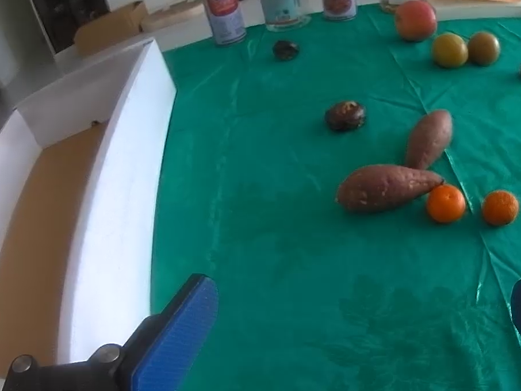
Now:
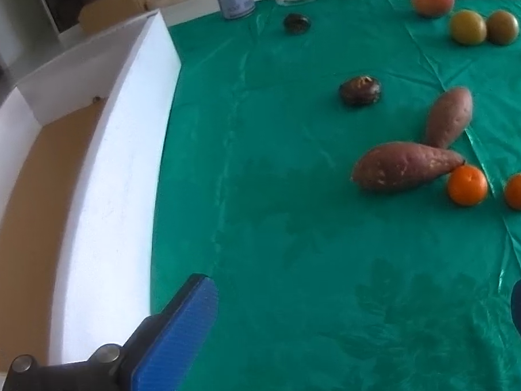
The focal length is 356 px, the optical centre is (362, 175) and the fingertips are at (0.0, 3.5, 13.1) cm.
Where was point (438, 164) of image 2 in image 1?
[417, 185]
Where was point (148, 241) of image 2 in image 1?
[147, 261]
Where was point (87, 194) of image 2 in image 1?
[90, 215]
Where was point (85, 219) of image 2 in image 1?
[89, 240]
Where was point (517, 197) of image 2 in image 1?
[493, 213]
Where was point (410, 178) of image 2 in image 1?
[391, 199]
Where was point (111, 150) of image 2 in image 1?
[112, 174]
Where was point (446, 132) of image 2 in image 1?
[425, 154]
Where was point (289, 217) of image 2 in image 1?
[278, 236]
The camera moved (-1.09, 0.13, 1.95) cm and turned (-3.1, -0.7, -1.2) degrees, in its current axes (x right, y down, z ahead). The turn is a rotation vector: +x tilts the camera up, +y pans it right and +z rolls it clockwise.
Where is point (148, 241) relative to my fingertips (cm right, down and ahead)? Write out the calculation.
Same point in image 1: (147, 261)
Lens distortion: too large to triangulate
Depth ≈ 26.2 cm
Right of the camera ≈ -18.4 cm
Down from the camera ≈ 5.7 cm
From the fingertips = (right, down, depth) - fingertips = (-18.4, 5.7, 26.2) - (0.0, 3.5, 13.1) = (-18.4, 2.2, 13.1) cm
Between the fingers? no
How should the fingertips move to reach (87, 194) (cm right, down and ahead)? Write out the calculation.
Same point in image 1: (90, 215)
Lens distortion: too large to triangulate
Depth ≈ 18.8 cm
Right of the camera ≈ -18.6 cm
Down from the camera ≈ 1.3 cm
From the fingertips = (right, down, depth) - fingertips = (-18.6, 1.3, 18.8) - (0.0, 3.5, 13.1) = (-18.6, -2.2, 5.7) cm
Between the fingers? no
